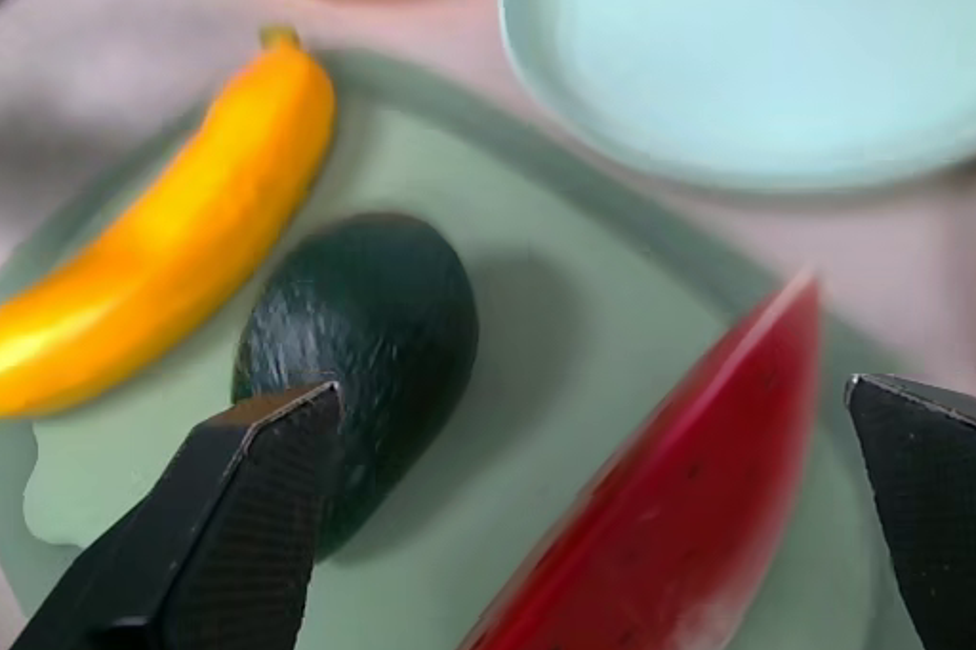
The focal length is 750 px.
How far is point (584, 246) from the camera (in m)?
0.22
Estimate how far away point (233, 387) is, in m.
0.18
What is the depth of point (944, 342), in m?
0.19
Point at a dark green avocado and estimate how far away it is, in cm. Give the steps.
Position in the image: (368, 305)
Edges: (260, 298), (432, 439)
Apparent span = √((432 − 260)² + (439 − 298)²) = 222 px
True span ≈ 5.4 cm
Distance = focal length × true span ÷ apparent span = 750 × 5.4 ÷ 222 = 18.2 cm
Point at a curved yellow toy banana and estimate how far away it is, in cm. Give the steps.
Position in the image: (195, 237)
Edges: (115, 221), (208, 315)
Apparent span = √((208 − 115)² + (315 − 221)²) = 132 px
True span ≈ 3.9 cm
Distance = focal length × true span ÷ apparent span = 750 × 3.9 ÷ 132 = 22.2 cm
